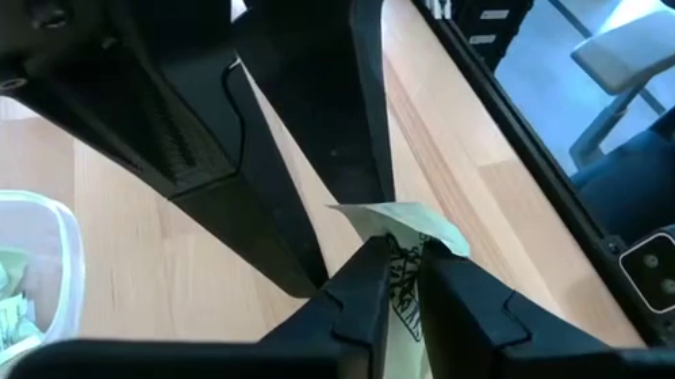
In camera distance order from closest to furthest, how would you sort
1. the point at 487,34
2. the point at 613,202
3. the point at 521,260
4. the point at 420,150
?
the point at 521,260
the point at 420,150
the point at 613,202
the point at 487,34

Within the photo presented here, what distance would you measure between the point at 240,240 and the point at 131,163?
2.8 cm

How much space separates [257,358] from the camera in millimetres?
35

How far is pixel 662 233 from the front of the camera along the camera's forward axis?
10.52 inches

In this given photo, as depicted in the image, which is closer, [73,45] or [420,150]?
[73,45]

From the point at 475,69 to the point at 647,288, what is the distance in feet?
0.774

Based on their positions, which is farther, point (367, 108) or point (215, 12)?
point (367, 108)

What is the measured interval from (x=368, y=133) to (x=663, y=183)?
21.95 inches

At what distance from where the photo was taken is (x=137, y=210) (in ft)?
0.917

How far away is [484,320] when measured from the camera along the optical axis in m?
0.064

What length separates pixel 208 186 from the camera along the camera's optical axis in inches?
3.42

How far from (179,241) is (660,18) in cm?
65.9

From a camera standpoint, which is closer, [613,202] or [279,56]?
[279,56]

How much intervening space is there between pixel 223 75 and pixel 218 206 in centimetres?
2.6

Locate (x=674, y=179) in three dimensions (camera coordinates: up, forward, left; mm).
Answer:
(12, 516, -411)

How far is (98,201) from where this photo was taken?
279 mm

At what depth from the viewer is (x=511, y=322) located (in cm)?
6.3

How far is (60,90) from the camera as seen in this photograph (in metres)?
0.084

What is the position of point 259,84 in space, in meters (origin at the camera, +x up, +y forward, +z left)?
(0.031, 0.129, 0.023)

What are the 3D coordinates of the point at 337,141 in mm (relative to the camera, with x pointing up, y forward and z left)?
(13, 118, 0)

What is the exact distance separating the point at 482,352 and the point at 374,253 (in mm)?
34

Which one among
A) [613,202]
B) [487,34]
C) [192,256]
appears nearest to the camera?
[192,256]

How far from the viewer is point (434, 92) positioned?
390 millimetres
